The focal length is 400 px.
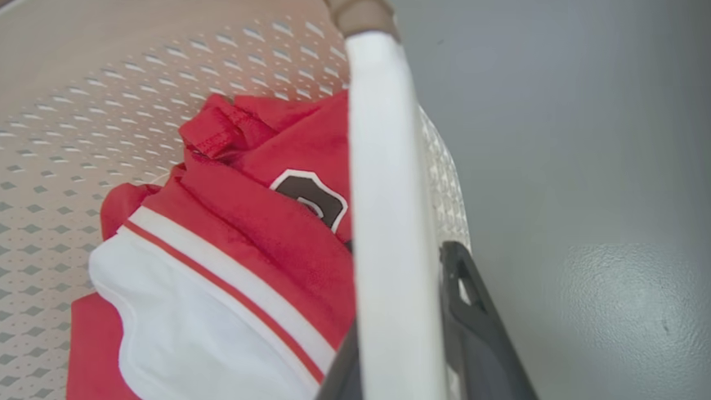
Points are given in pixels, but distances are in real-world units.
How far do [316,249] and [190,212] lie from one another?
55 millimetres

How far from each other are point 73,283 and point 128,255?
3.34 inches

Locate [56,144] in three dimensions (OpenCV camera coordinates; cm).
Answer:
(-14.0, -2.6, 20.6)

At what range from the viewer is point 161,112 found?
20.0 centimetres

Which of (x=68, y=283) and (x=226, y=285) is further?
(x=68, y=283)

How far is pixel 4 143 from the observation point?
0.637ft

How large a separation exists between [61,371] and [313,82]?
200 mm

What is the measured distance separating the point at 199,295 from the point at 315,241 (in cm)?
4.9

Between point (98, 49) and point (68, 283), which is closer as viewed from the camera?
point (98, 49)

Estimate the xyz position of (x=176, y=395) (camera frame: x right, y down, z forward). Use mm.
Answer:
(-74, 82, 172)

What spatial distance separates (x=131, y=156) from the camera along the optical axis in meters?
0.226

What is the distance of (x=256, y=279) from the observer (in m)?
0.157

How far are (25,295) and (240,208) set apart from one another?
0.464 ft

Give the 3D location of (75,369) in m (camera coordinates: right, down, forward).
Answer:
(-0.140, 0.085, 0.212)

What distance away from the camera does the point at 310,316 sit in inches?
5.93

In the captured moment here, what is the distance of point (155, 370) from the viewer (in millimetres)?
173

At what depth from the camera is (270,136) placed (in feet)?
0.587

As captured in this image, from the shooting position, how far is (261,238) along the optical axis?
6.53 inches

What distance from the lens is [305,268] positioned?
16.1cm

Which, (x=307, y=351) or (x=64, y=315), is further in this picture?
(x=64, y=315)

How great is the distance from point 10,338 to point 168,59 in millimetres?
166
